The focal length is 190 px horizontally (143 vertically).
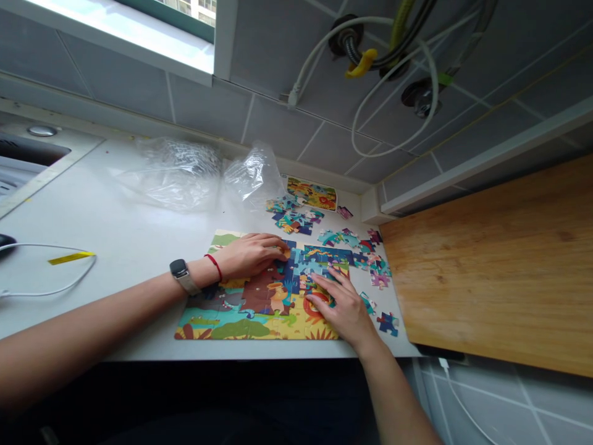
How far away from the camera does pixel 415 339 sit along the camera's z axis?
1.351 feet

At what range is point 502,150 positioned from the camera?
313 mm

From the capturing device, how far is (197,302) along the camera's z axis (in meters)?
0.32

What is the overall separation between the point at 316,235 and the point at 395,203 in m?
0.23

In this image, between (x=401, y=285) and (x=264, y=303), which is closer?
(x=264, y=303)

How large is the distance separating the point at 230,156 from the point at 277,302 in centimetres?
43.6

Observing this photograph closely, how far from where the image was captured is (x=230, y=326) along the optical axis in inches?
12.49

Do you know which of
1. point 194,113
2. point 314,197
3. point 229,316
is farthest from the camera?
point 314,197

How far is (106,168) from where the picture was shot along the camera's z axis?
1.178 ft

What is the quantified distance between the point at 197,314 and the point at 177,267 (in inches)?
4.32

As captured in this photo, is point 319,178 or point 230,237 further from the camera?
point 319,178

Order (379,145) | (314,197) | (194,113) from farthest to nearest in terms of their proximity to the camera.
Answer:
(314,197), (379,145), (194,113)

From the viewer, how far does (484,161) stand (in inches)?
13.24

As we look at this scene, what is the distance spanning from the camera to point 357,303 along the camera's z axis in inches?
13.01

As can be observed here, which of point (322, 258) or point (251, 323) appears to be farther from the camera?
point (322, 258)

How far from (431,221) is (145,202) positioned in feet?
2.02

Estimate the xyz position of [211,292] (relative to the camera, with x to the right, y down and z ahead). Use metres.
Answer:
(-0.143, 0.154, 0.326)

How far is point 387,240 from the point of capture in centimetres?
54.1

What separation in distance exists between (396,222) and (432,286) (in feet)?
0.71

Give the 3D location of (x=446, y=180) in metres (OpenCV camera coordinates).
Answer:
(0.307, -0.115, 0.392)

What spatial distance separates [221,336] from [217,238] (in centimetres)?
21.1

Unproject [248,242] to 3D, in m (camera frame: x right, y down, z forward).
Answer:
(-0.086, 0.047, 0.345)

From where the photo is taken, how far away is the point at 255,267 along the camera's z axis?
1.106 feet
